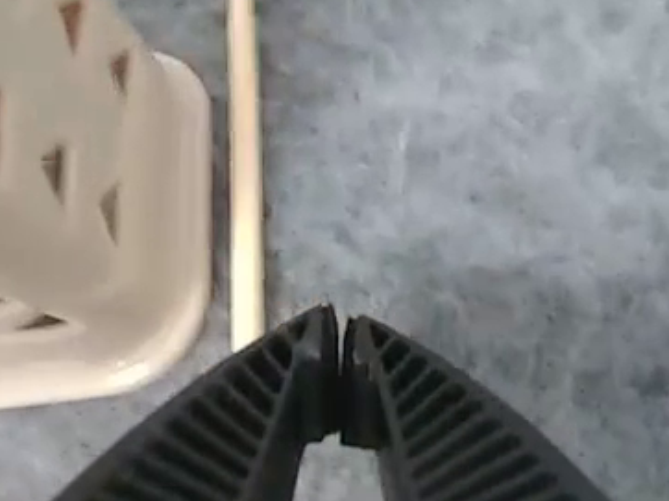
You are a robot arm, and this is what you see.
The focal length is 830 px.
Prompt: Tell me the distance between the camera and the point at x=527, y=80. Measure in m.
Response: 0.159 m

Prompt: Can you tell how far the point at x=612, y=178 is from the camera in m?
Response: 0.148 m

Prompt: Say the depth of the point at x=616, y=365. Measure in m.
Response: 0.138 m

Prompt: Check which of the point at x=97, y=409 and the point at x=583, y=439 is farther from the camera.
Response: The point at x=97, y=409

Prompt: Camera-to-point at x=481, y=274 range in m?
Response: 0.150 m

